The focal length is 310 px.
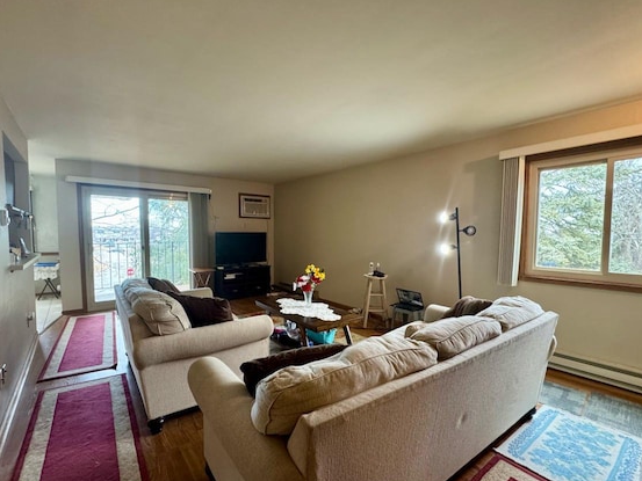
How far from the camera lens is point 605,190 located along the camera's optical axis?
280 centimetres

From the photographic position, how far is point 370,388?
1052 mm

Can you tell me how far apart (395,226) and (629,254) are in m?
2.34

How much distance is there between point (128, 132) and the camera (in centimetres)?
327

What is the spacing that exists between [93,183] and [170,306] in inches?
153

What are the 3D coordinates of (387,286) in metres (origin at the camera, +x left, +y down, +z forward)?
(-0.96, 0.69, 4.47)

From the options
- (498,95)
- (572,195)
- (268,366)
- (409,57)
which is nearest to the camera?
(268,366)

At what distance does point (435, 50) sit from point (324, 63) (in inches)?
26.0

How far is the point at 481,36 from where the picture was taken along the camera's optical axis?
1729 millimetres

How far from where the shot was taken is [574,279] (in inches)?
114

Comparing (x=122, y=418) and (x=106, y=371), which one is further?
(x=106, y=371)

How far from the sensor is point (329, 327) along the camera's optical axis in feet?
8.64

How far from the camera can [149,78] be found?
2134mm

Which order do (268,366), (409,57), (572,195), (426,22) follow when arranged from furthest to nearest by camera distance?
(572,195) > (409,57) > (426,22) > (268,366)

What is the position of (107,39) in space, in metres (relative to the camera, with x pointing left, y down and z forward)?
(1.18, -1.10, 1.70)

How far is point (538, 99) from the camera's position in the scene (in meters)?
2.53

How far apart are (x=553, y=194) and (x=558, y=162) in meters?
0.30

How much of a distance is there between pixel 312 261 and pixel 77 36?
456 centimetres

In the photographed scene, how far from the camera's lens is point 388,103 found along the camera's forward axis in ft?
8.53

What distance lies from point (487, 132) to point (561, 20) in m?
1.81

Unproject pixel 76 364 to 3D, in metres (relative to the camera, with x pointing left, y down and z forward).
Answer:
(2.33, 1.19, 2.80)

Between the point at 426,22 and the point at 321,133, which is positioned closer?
the point at 426,22

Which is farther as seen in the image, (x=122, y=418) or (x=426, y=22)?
(x=122, y=418)
